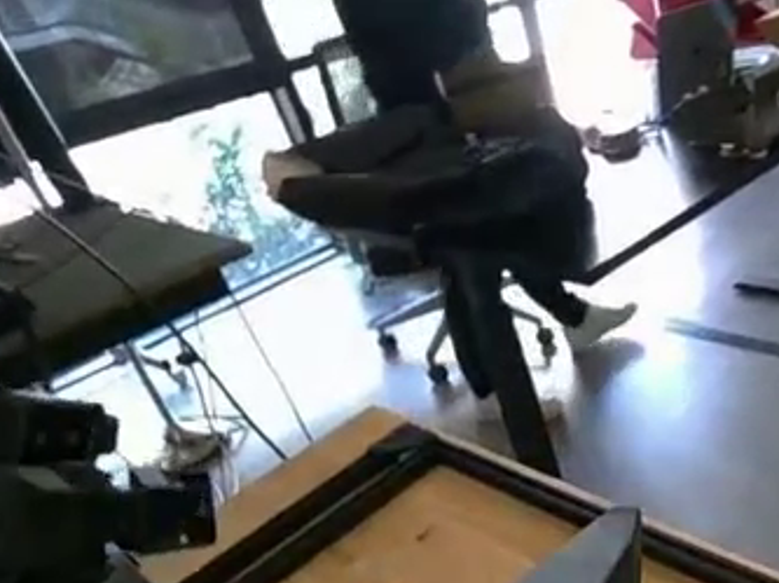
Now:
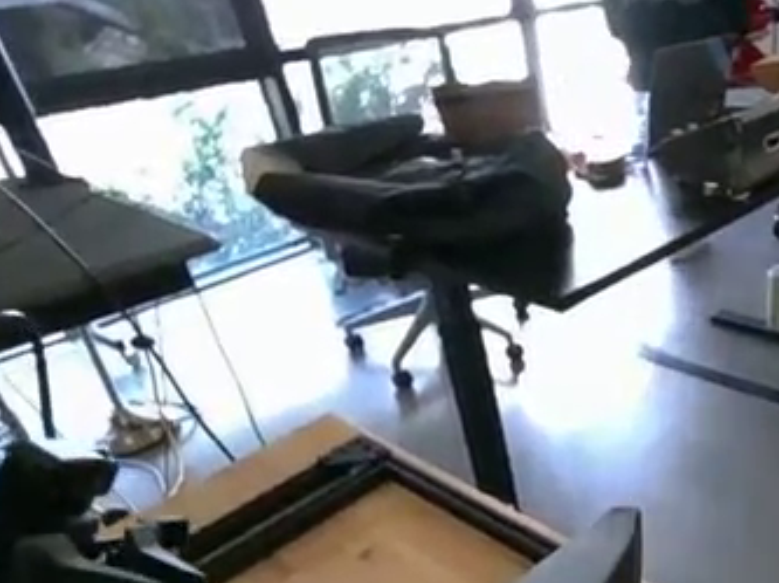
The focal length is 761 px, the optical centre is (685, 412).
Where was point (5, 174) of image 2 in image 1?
[41, 205]
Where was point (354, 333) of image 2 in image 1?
[386, 332]
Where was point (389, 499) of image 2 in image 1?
[440, 482]
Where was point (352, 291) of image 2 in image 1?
[380, 291]
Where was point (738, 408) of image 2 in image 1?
[771, 371]
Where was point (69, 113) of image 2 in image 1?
[94, 143]
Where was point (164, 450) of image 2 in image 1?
[218, 462]
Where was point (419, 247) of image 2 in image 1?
[443, 234]
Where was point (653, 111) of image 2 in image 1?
[662, 77]
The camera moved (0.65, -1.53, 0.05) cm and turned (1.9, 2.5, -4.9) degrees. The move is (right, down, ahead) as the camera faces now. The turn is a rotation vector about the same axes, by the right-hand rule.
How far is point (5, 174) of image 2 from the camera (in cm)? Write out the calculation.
Match in image 1: (41, 205)
Lens distortion: too large to triangulate
Depth: about 120.3 cm
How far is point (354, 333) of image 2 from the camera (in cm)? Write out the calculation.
Match in image 1: (386, 332)
Lens distortion: small
Corrected for the turn = (386, 332) rotated by (-1.9, -2.5, 4.9) degrees = (355, 329)
Disparity in y = 329 - 333 = -4 px, too small to triangulate
Depth: about 297.9 cm
